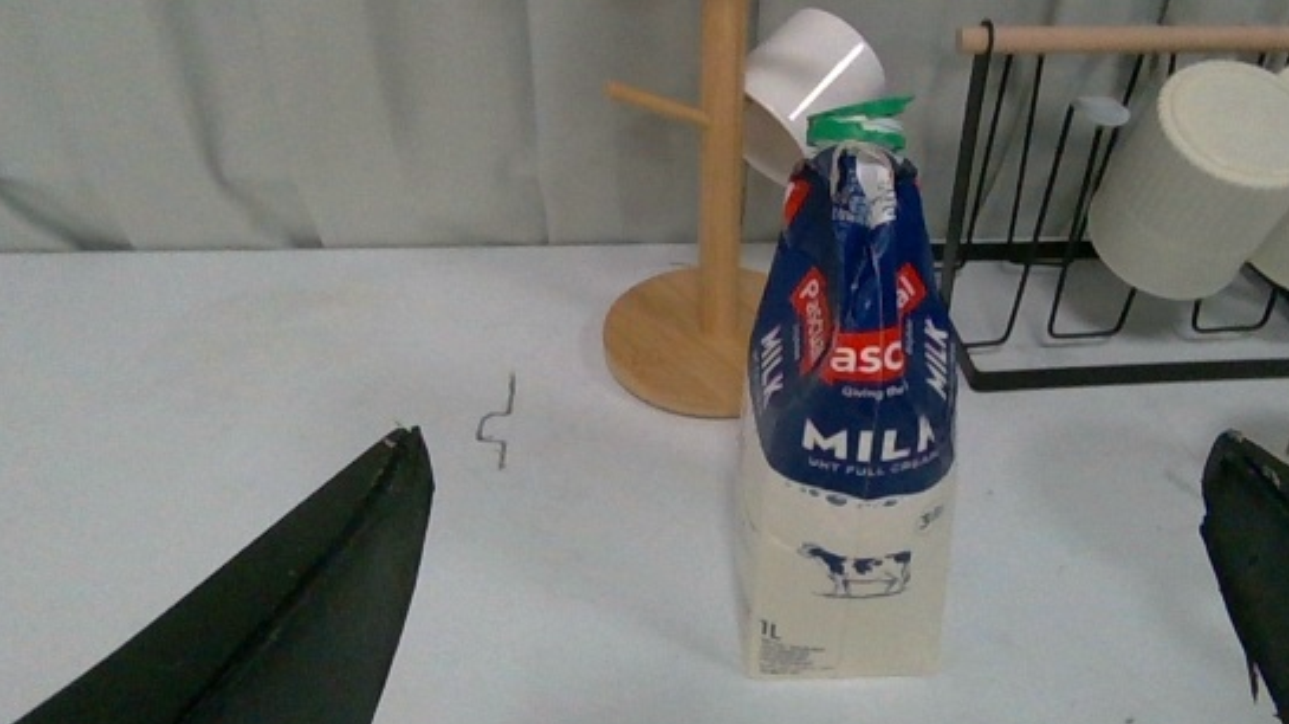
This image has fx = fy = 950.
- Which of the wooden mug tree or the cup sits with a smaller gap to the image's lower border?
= the wooden mug tree
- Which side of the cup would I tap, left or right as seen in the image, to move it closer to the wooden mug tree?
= right
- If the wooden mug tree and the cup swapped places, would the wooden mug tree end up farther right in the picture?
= yes
